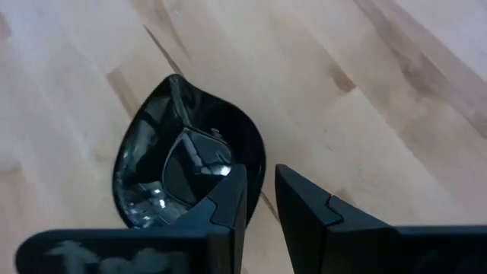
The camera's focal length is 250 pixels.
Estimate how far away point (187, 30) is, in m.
0.173
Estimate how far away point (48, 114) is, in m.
0.181
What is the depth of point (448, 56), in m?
0.147
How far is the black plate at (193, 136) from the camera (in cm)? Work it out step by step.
True size ≈ 8.5 cm
Opposite edges: (118, 153), (263, 146)
Size in the image = √((263 − 118)² + (153 − 146)²) = 145 px
Depth = focal length × true size / size in the image = 250 × 8.5 / 145 = 14.7 cm
